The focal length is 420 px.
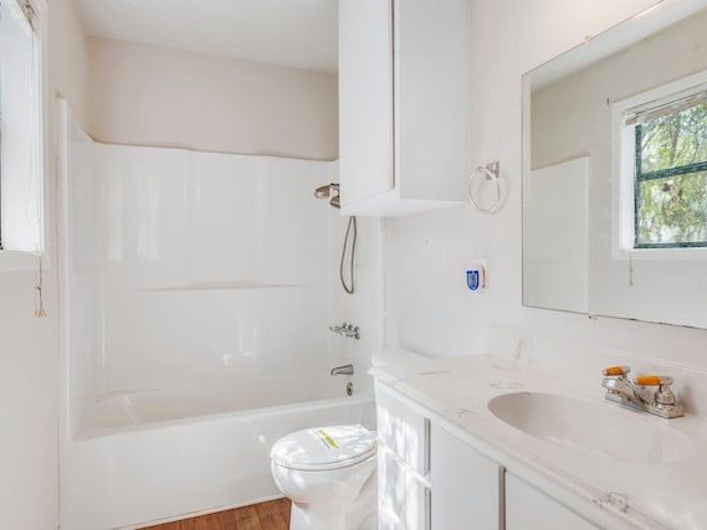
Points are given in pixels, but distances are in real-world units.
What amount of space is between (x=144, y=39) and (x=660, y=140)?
2900 mm

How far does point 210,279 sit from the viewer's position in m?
2.93

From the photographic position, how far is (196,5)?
7.60 ft

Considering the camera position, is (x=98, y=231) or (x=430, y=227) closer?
(x=430, y=227)

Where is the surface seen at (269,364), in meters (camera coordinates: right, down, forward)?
(-0.61, 0.71, 3.04)

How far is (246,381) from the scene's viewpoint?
2.96 meters

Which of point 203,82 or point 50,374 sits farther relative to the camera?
point 203,82

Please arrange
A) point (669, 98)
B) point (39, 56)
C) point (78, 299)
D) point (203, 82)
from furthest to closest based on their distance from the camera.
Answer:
point (203, 82) → point (78, 299) → point (39, 56) → point (669, 98)

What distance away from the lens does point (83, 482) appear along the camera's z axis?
1.93 m

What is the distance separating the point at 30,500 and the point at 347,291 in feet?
6.12

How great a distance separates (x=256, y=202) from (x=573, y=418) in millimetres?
2478

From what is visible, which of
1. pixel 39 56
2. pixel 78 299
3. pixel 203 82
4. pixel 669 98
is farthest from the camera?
pixel 203 82

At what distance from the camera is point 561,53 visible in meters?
1.30

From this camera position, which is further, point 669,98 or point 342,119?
point 342,119

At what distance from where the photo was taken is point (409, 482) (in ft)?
3.78

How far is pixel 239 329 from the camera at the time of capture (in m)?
2.97

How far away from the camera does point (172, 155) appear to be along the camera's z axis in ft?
9.20

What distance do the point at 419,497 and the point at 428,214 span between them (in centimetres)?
124

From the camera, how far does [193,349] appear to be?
2.86 metres

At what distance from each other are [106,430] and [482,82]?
228 cm

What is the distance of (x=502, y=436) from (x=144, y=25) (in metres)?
2.90

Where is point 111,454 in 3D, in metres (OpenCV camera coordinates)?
(-1.11, 0.87, 1.96)

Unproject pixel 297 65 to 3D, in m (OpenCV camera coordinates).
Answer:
(-0.41, -1.45, 3.08)
